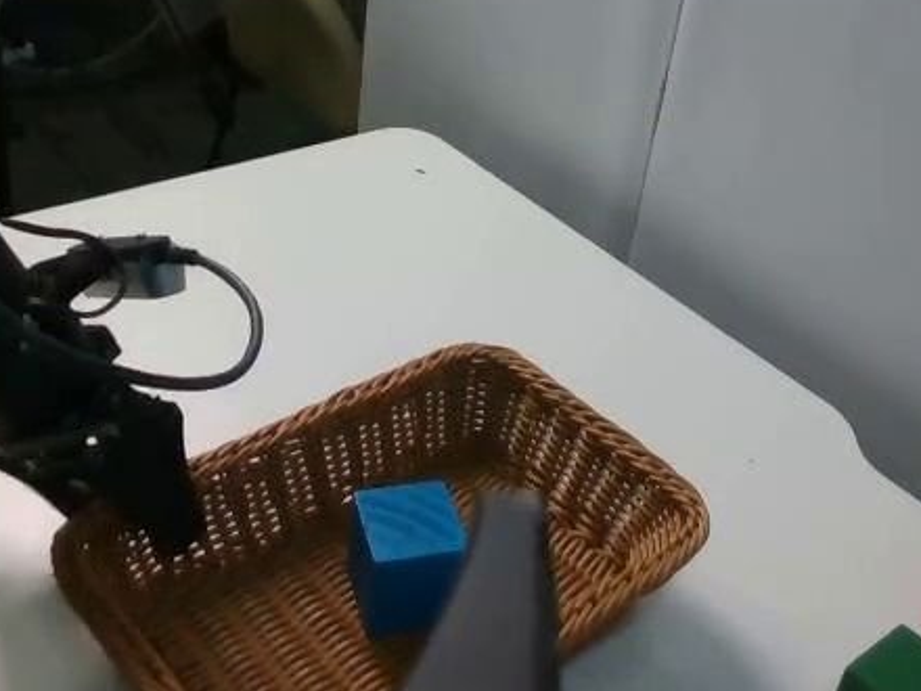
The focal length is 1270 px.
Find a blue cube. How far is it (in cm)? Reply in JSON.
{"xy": [407, 545], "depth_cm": 62.1}
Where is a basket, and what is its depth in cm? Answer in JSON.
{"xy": [243, 618], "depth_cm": 64.2}
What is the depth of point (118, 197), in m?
1.00
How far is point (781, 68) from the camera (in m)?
0.90
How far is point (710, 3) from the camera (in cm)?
93.7
